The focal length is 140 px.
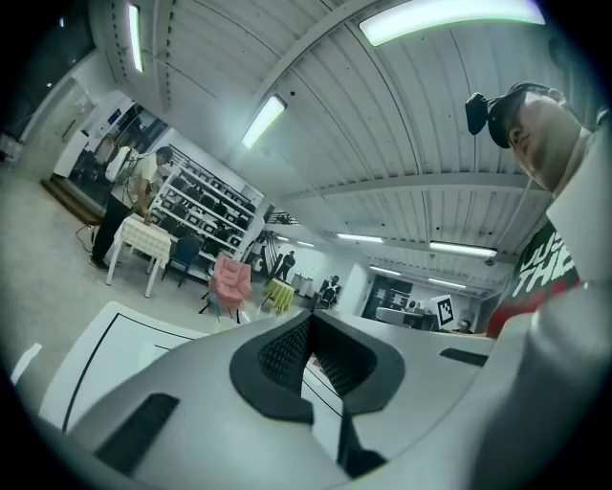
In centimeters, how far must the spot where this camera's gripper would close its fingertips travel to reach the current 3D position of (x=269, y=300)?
376.8

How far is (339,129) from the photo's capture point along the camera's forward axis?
1522 millimetres

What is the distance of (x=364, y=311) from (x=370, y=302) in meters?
0.408

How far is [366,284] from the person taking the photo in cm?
519.7

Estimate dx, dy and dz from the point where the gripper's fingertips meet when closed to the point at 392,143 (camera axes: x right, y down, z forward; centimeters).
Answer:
(100.0, -124.0, 125.6)

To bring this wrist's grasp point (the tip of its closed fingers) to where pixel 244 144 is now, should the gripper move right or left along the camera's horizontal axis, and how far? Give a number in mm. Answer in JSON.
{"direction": "left", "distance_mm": 998}

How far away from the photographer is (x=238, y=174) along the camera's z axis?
3.501 meters

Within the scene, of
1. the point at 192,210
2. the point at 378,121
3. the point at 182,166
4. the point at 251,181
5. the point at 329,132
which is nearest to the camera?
the point at 378,121

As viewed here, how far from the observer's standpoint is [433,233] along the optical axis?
2.434 metres

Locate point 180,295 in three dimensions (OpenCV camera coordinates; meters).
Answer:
(-1.910, 0.787, 1.680)

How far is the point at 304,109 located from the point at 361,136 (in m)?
0.788

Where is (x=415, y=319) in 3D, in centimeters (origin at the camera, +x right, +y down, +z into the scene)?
(21.5, 15.3, 22.9)

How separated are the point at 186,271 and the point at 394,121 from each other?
372.9cm

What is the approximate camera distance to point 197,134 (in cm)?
231.6

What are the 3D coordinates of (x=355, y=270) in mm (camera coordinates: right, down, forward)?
(1681, 971, 4904)

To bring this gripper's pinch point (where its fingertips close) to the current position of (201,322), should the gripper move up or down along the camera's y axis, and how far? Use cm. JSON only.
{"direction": "down", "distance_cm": 96.2}

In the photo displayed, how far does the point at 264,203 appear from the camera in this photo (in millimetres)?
3760

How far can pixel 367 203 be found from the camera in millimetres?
2686

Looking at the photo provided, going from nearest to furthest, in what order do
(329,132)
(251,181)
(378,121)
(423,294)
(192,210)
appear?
(378,121), (329,132), (192,210), (251,181), (423,294)

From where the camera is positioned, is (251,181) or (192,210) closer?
(192,210)

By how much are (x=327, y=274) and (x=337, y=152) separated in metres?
4.138

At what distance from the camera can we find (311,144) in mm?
1933

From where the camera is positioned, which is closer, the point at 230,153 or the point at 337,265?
the point at 230,153

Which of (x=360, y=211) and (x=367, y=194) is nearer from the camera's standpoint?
(x=367, y=194)

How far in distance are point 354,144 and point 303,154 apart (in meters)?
0.899

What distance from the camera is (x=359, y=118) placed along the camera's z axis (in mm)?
1274

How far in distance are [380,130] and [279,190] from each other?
9.534 ft
